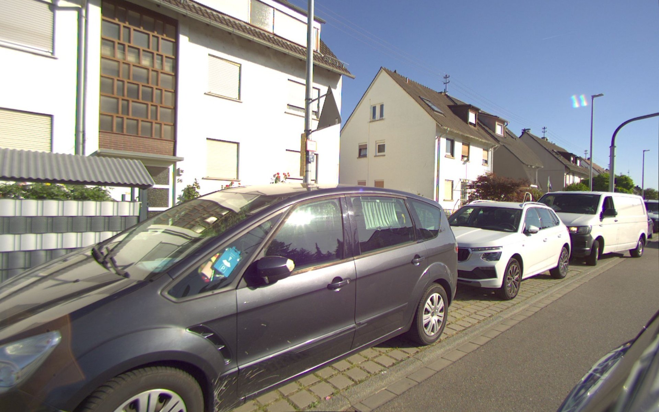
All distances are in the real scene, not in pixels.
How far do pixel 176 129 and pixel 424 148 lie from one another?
1564cm

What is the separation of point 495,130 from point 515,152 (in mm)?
2975

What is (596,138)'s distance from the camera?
22.6 m

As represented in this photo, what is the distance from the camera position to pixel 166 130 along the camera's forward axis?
10692 mm

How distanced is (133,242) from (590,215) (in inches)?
410

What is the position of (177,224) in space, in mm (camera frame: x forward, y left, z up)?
(2937, 1271, -189)

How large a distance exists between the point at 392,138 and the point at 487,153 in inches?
326

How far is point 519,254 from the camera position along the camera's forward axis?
573 cm

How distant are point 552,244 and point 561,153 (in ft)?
143

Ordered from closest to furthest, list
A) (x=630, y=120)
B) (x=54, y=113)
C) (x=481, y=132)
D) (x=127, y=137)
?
(x=54, y=113), (x=127, y=137), (x=630, y=120), (x=481, y=132)

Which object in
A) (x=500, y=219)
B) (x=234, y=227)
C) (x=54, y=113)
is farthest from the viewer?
(x=54, y=113)

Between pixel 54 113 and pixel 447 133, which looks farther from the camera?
pixel 447 133

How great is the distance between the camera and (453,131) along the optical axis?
22419 mm

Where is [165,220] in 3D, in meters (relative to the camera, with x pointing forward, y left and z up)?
(2.98, 1.39, -0.15)

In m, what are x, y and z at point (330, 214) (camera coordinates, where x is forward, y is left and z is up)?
(2.94, -0.05, -0.11)

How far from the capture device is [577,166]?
41.9 m

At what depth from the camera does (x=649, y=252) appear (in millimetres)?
11266

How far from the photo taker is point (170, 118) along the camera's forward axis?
11.0 m

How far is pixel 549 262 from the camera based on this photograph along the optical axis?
6.46m

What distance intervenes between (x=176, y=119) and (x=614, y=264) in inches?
518

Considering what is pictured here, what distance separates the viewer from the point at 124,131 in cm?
986

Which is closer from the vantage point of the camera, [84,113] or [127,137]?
[84,113]

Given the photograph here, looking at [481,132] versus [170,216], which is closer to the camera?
[170,216]
